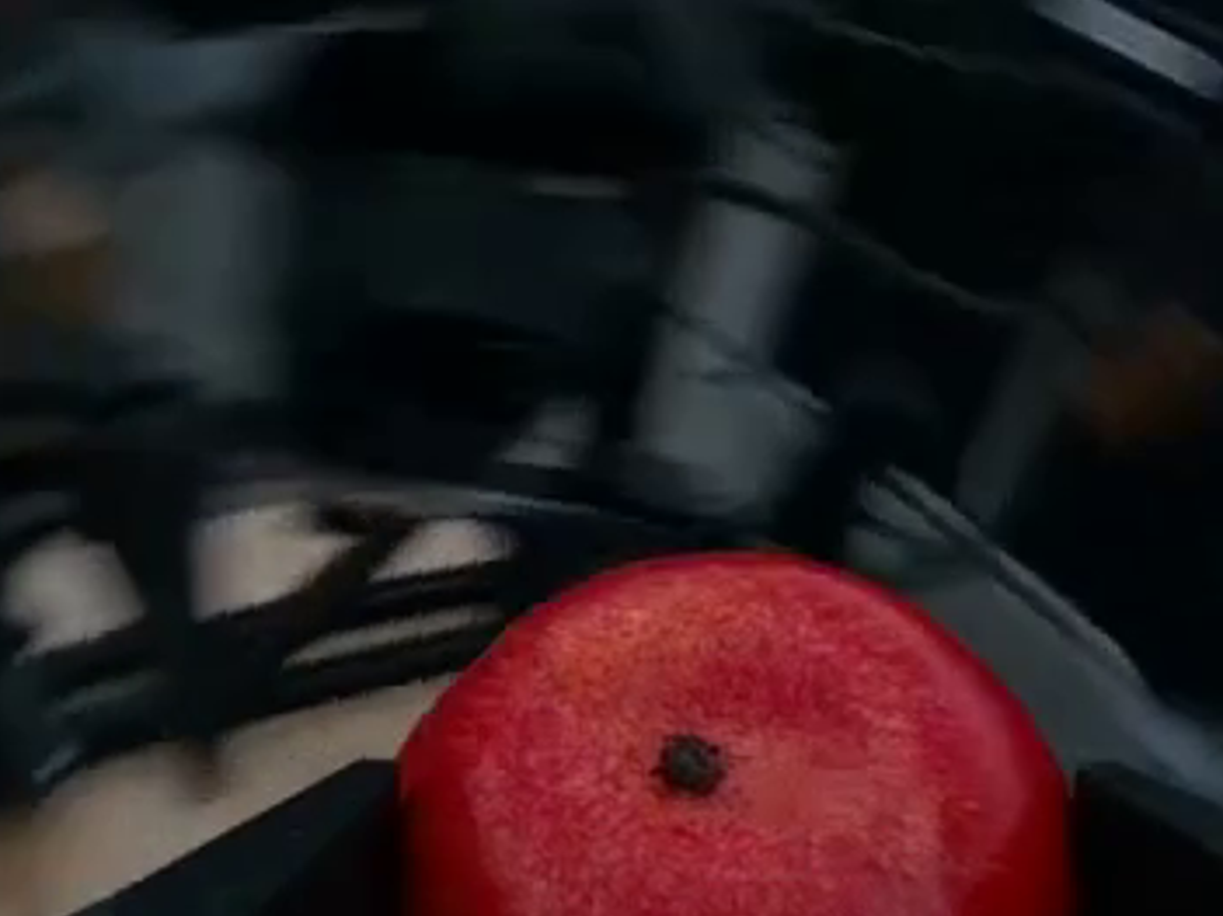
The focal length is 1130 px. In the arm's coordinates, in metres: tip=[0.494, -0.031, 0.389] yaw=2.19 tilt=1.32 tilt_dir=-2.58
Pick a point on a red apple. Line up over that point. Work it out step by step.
Red apple: pixel (733, 900)
Spot straight below the gripper: (756, 823)
Offset right in the picture ≈ -0.006 m
Offset up in the picture ≈ -0.018 m
Picture right, in the arm's axes = (cos(yaw), sin(yaw)) = (cos(2.19), sin(2.19)) = (-0.580, 0.814)
Picture up, in the arm's axes = (-sin(yaw), cos(yaw)) = (-0.814, -0.580)
Move = offset right × picture right + offset up × picture up = -0.006 × (-0.580, 0.814) + (-0.018) × (-0.814, -0.580) = (0.018, 0.006) m
Goal = tip + move = (0.494, -0.031) + (0.018, 0.006) = (0.512, -0.025) m
Length of the move = √(0.018² + 0.006²) = 0.019 m
Lined up to begin with (within 0.02 m)? 0.019 < 0.02, so yes
